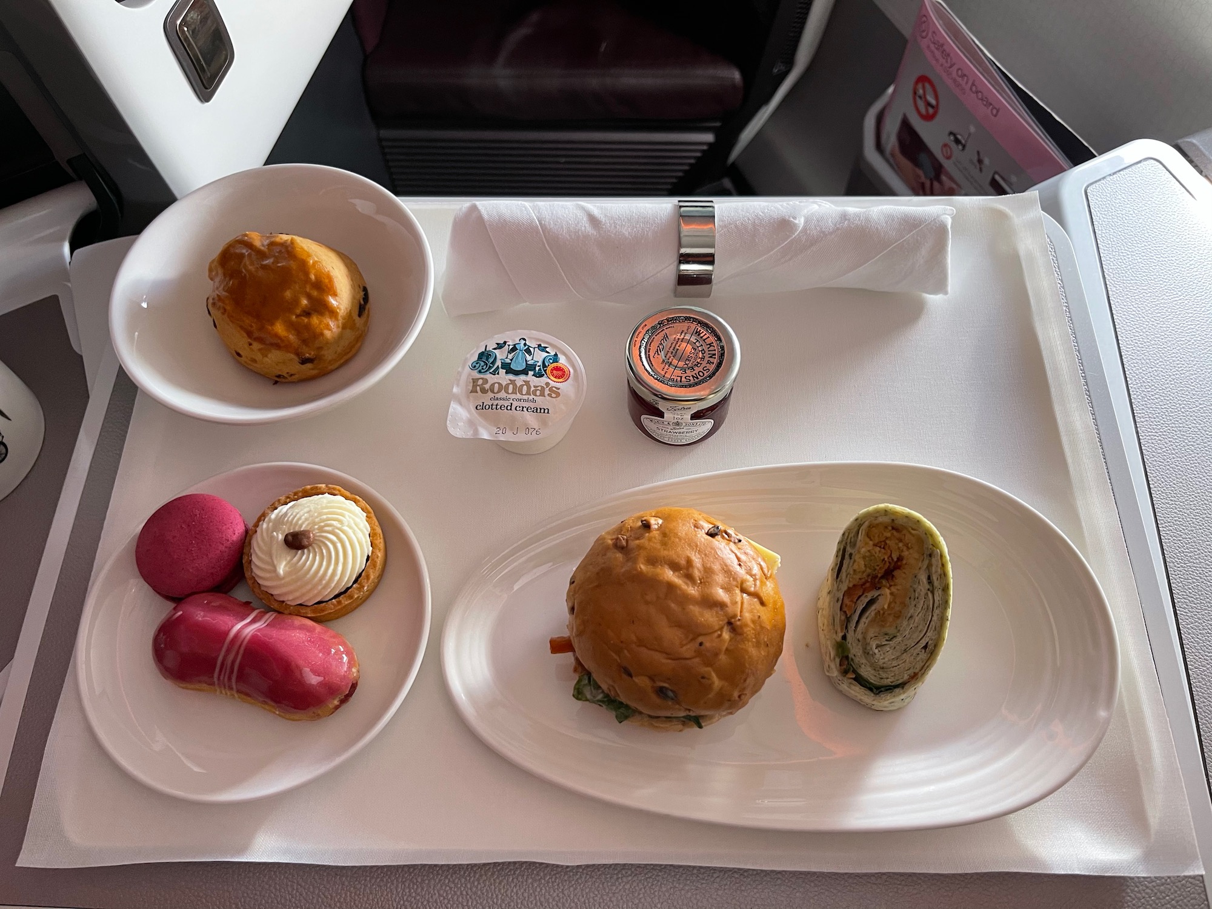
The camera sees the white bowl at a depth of 39.2 centimetres.
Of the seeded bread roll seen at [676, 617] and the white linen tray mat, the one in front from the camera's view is the seeded bread roll.
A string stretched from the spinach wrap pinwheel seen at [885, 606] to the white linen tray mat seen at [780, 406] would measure 11.0 centimetres.
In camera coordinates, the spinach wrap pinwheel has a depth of 32.4 centimetres.
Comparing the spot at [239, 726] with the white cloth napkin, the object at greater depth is the white cloth napkin.
